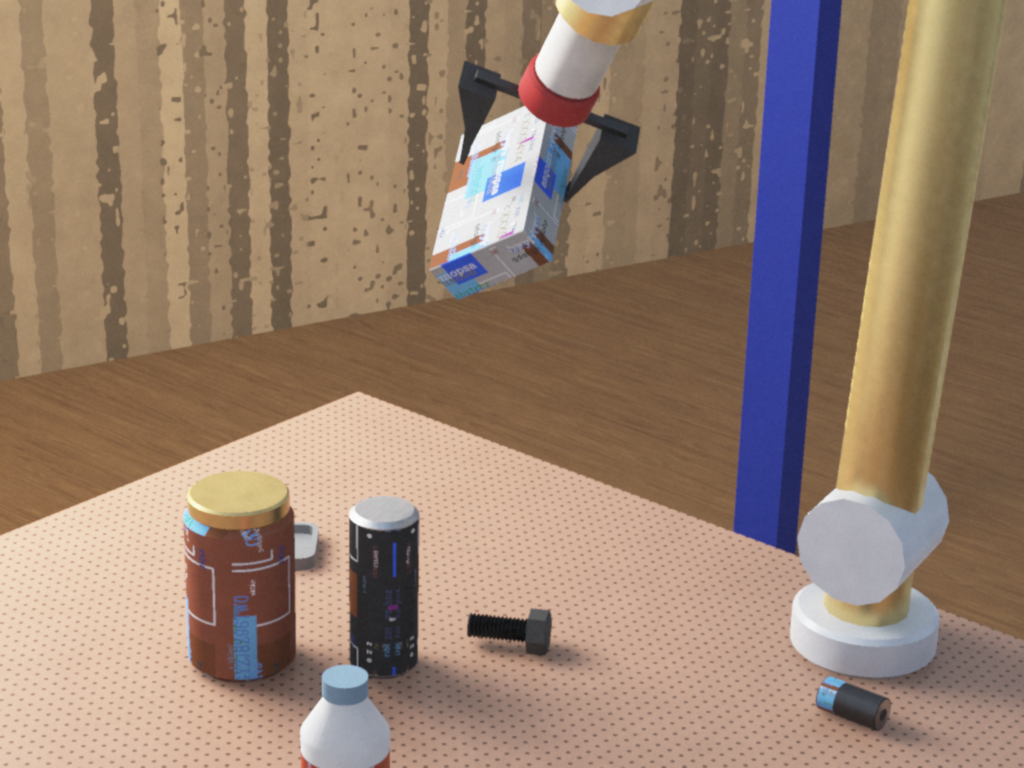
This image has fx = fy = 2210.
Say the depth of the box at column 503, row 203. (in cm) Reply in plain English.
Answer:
176 cm, roughly.
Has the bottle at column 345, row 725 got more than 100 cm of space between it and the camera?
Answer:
Yes.
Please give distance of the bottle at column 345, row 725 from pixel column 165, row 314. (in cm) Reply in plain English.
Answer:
Straight line: 307 cm.
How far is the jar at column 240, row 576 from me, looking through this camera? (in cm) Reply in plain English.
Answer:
The camera is 164 cm from the jar at column 240, row 576.
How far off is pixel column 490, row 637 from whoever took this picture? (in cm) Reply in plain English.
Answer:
About 174 cm.
